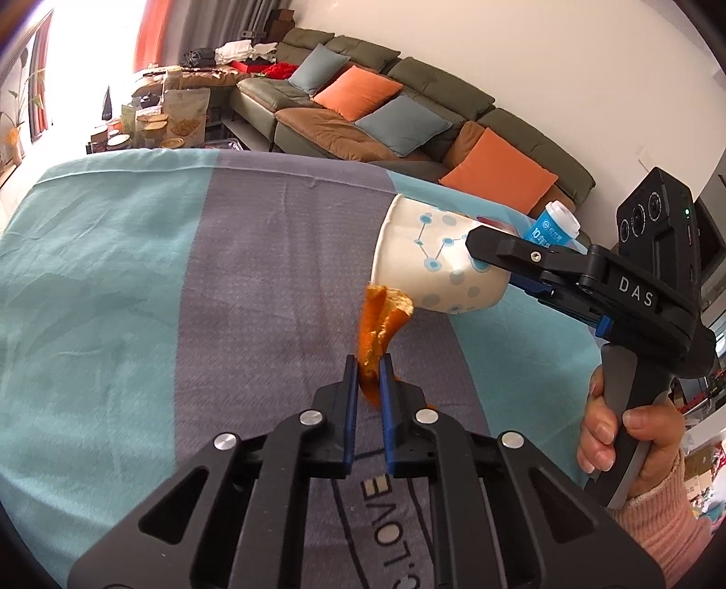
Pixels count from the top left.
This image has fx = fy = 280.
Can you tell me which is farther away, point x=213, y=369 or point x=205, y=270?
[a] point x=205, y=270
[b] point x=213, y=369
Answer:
a
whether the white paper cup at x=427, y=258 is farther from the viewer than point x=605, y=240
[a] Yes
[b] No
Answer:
b
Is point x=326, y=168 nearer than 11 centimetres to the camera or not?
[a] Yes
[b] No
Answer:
b
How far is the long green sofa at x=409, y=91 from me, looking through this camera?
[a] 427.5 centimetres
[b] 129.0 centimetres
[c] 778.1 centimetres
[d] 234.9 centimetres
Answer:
b
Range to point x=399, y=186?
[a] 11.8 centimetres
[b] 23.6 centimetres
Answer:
b
